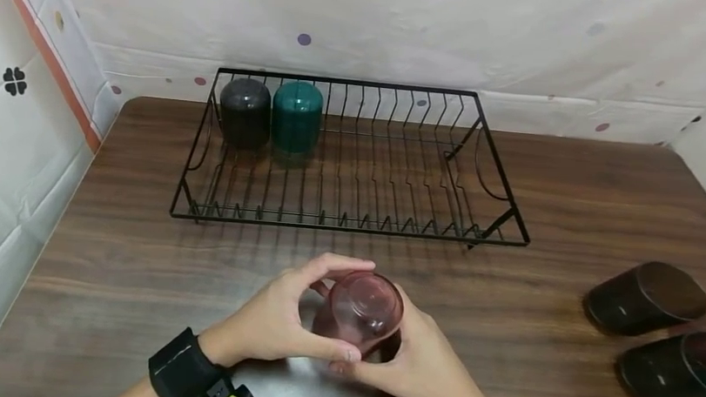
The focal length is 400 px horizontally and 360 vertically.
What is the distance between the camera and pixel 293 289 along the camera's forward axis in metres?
0.388

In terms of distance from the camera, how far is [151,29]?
525 millimetres

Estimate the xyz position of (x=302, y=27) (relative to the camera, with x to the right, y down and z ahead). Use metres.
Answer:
(-0.068, -0.259, 0.524)

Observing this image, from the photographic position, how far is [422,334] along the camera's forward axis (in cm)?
41.2

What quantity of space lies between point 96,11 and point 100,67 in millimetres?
137

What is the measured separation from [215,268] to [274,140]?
0.224m

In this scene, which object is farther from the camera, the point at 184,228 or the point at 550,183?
the point at 550,183

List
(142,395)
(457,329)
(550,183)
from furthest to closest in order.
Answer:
(550,183) → (457,329) → (142,395)

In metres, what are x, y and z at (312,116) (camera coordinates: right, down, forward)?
(-0.058, -0.128, 0.557)

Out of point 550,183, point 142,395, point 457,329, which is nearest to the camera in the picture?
point 142,395

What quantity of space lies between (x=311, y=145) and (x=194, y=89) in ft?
0.753

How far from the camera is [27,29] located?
1.294 feet

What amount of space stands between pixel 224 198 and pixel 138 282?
16.5 centimetres

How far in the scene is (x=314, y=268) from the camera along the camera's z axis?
388 millimetres

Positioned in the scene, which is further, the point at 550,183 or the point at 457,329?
the point at 550,183

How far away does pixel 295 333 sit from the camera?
0.375 meters

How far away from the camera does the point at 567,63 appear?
0.611 metres

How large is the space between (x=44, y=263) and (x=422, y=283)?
0.487 metres

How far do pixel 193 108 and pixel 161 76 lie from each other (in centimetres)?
7.7

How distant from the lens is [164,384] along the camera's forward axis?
350mm

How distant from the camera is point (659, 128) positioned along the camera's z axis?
766 millimetres

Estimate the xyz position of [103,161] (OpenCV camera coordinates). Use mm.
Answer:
(-380, -60, 567)
